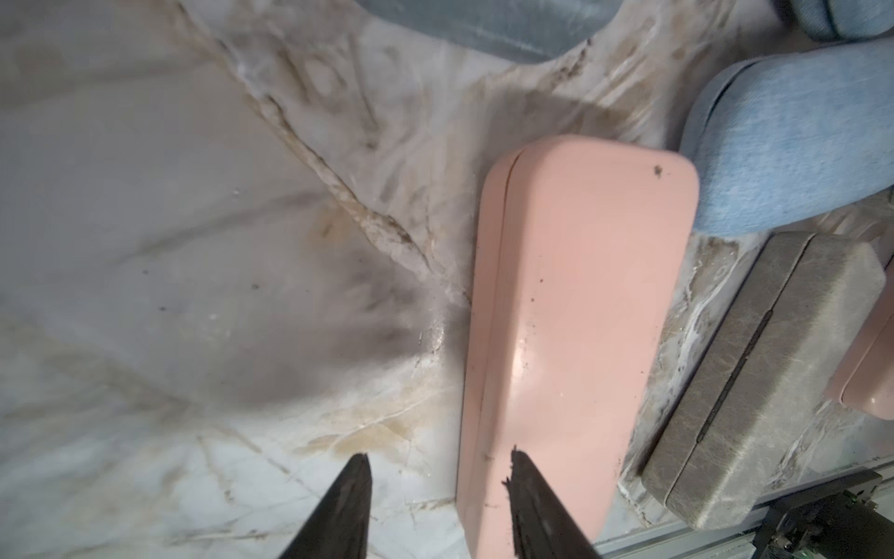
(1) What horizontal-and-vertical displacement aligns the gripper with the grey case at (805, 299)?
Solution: right: 18.0 cm, up: 1.4 cm
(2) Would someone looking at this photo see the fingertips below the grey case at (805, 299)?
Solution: yep
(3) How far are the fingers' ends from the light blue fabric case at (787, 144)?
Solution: 15.3 cm
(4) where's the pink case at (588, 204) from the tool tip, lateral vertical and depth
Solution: right: 4.2 cm, up: 6.7 cm, forward: 2.8 cm
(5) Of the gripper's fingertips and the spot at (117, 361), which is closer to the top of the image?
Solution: the spot at (117, 361)
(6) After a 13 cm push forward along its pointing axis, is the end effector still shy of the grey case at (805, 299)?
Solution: nope
